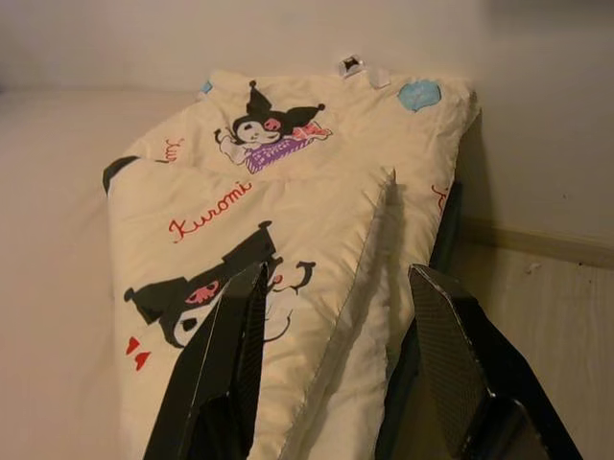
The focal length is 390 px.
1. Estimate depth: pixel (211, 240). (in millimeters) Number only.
569
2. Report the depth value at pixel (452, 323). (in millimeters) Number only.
85
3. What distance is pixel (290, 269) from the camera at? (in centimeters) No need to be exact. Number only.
45
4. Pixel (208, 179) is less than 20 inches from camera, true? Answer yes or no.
No.
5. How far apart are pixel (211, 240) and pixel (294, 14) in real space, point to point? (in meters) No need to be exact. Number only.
0.58
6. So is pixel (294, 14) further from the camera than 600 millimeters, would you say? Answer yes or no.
Yes.
